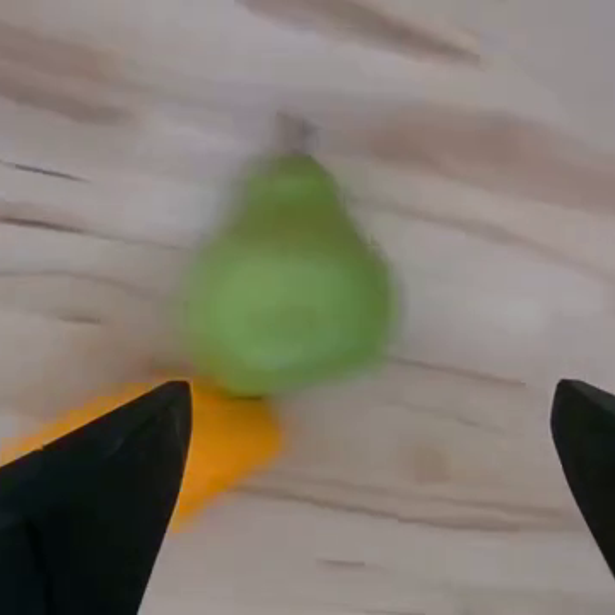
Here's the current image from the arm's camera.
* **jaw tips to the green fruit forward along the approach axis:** 68 mm
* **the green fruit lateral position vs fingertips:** 20 mm left
